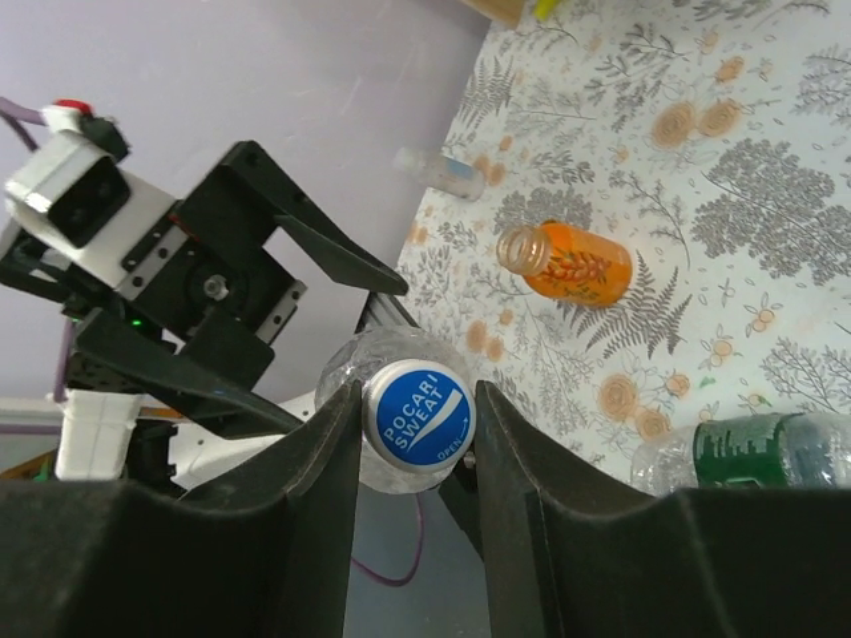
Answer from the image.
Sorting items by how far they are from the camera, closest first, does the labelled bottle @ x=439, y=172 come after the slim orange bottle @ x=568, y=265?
Yes.
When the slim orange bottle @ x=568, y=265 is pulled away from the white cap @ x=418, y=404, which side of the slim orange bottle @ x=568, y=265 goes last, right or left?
Left.
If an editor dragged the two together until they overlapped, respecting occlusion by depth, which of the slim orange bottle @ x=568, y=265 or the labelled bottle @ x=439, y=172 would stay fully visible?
The slim orange bottle.
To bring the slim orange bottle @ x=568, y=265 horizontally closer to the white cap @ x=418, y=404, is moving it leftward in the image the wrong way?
No.
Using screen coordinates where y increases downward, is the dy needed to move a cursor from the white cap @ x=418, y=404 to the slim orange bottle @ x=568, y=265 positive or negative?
Negative.
